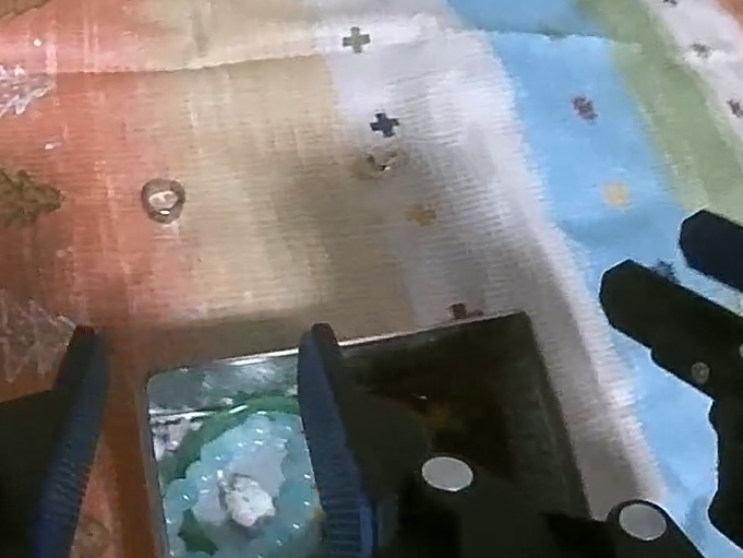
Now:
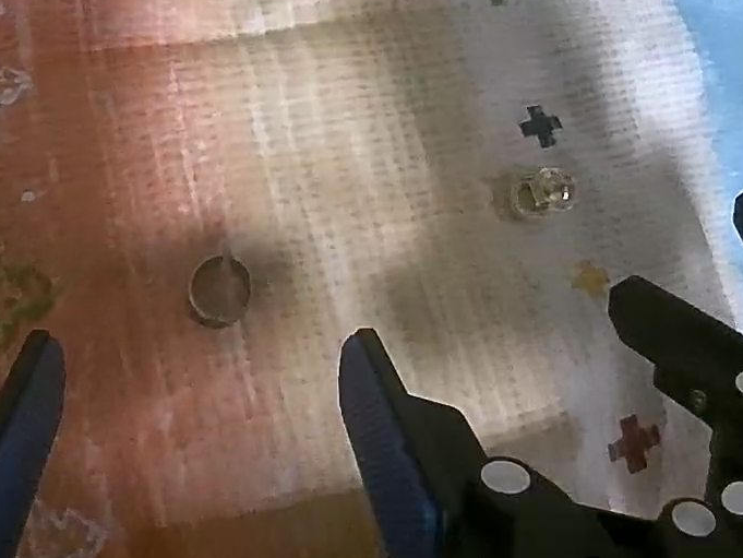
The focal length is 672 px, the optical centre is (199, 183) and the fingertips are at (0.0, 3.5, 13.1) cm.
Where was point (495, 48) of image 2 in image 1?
[354, 77]
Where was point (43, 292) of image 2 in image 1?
[54, 197]
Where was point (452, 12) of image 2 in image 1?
[325, 56]
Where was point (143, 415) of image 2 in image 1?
[112, 264]
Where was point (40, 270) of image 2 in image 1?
[54, 186]
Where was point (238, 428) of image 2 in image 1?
[172, 276]
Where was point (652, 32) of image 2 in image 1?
[472, 65]
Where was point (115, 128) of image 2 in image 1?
[104, 113]
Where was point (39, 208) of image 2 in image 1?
[55, 153]
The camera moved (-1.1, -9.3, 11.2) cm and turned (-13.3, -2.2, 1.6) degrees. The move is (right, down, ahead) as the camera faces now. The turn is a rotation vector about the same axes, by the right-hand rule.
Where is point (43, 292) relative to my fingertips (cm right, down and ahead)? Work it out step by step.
Same point in image 1: (54, 197)
Lens distortion: small
Corrected for the turn = (54, 197) rotated by (13.3, 2.2, -1.6) degrees = (76, 43)
Shift in y = 43 - 292 = -249 px
Pixels from centre = 43 - 183 = -140 px
Depth = (focal length × move down - pixels from centre × move ahead) / shift = (672 × (-9.3) - (-140) × 11.2) / (-249) = (-6249.6 - (-1568)) / (-249) = -4681.6 / (-249) = 18.8 cm
Right of the camera = (x - centre x) × depth / focal length = (43 - 199) × 18.8 / 672 = -4.4 cm
Down from the camera = (y - centre y) × depth / focal length = (292 - 183) × 18.8 / 672 = 3.0 cm
From the fingertips = (right, down, depth) - fingertips = (-4.4, 3.0, 18.8) - (0.0, 3.5, 13.1) = (-4.4, -0.5, 5.7) cm
Between the fingers? no
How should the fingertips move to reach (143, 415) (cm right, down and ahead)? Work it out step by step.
Same point in image 1: (112, 264)
Lens distortion: small
Corrected for the turn = (112, 264) rotated by (13.3, 2.2, -1.6) degrees = (138, 109)
Shift in y = 109 - 415 = -306 px
Pixels from centre = 109 - 183 = -74 px
Depth = (focal length × move down - pixels from centre × move ahead) / shift = (672 × (-9.3) - (-74) × 11.2) / (-306) = (-6249.6 - (-828.8)) / (-306) = -5420.8 / (-306) = 17.7 cm
Right of the camera ≈ -1.5 cm
Down from the camera ≈ 6.4 cm
From the fingertips = (right, down, depth) - fingertips = (-1.5, 6.4, 17.7) - (0.0, 3.5, 13.1) = (-1.5, 2.9, 4.6) cm
Between the fingers? no
